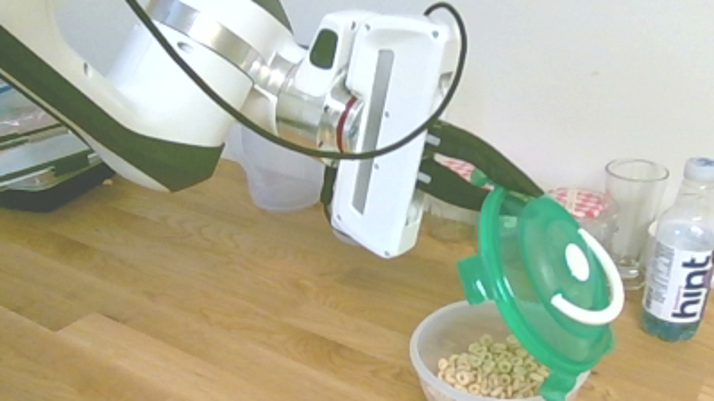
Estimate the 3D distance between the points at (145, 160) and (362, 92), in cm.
17.2
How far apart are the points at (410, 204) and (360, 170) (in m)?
0.05
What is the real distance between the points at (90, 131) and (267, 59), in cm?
16.0
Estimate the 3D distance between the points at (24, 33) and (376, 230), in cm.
29.7
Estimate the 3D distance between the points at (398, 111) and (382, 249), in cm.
12.2
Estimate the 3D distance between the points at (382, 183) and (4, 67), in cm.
27.8
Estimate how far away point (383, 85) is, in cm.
54.8
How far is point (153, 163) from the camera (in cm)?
50.7
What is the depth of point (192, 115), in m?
0.52
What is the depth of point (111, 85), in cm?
51.0
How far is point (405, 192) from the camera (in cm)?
57.6
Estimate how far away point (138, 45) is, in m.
0.51
